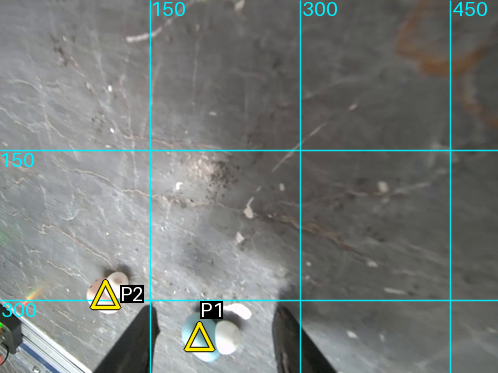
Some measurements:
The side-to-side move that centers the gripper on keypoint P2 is two inches to the left.
